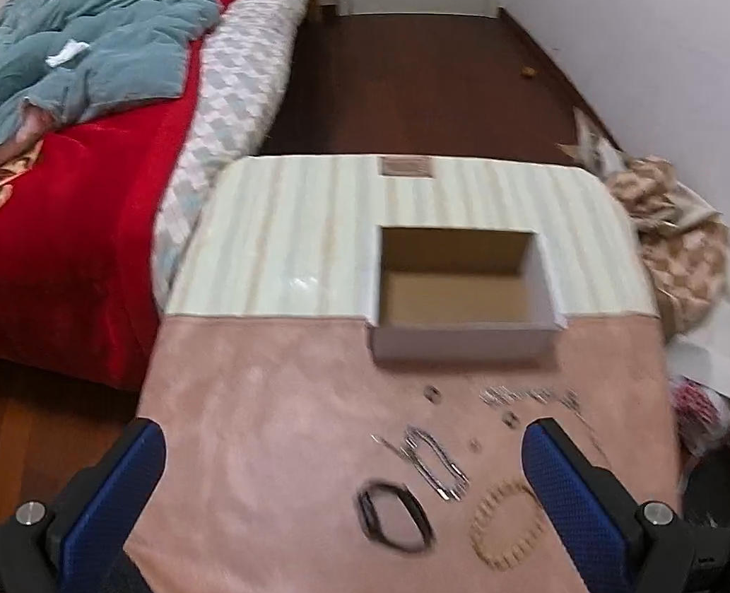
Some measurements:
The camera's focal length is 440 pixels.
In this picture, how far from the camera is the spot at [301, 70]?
1.722m

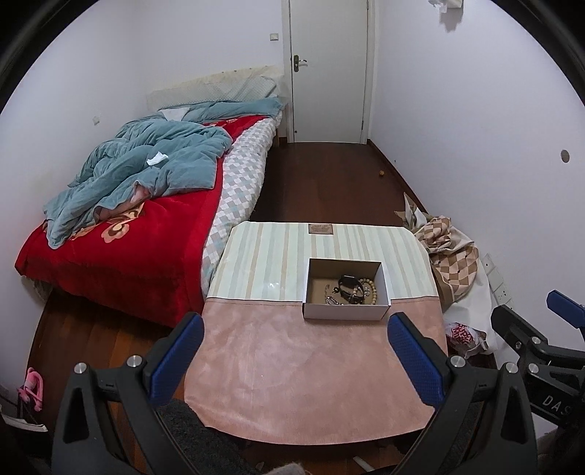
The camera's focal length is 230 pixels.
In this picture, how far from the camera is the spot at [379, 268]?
0.510m

